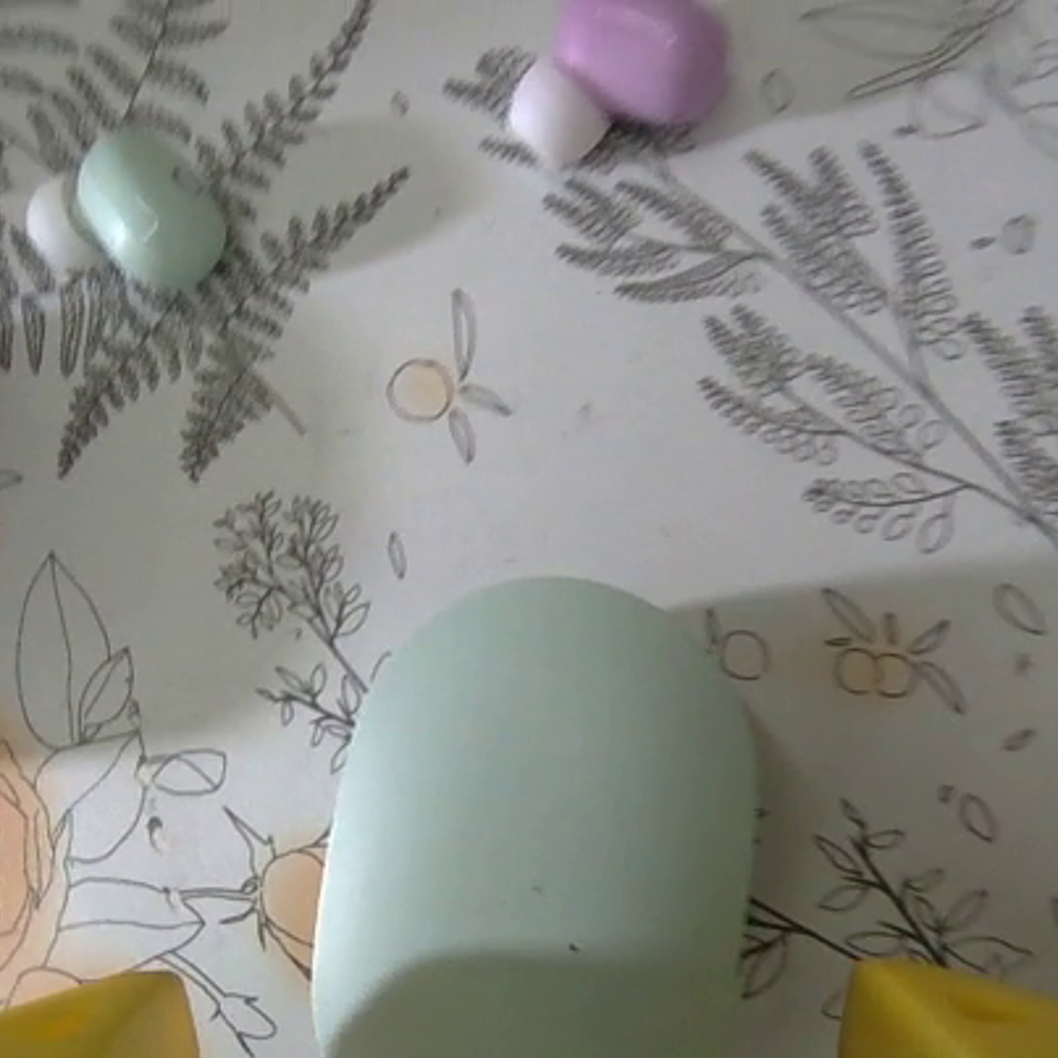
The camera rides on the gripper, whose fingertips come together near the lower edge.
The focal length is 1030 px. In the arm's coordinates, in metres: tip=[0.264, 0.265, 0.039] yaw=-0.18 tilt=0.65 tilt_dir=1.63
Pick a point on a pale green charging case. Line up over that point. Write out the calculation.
Pale green charging case: at (542, 838)
Where the gripper would land: (519, 1017)
Offset right in the image: about 0.004 m
Offset up in the image: about 0.016 m
Image right, in the arm's axes = (cos(yaw), sin(yaw)) = (cos(-0.18), sin(-0.18)) = (0.984, -0.179)
Image up, in the arm's axes = (-sin(yaw), cos(yaw)) = (0.179, 0.984)
Move = offset right * image right + offset up * image up = 0.004 * (0.984, -0.179) + 0.016 * (0.179, 0.984) = (0.007, 0.015) m
Goal = tip + move = (0.264, 0.265) + (0.007, 0.015) = (0.271, 0.280) m
Distance to move = sqrt(0.007^2 + 0.015^2) = 0.017 m
Lined up already (within 0.02 m)? 0.017 < 0.02, so yes
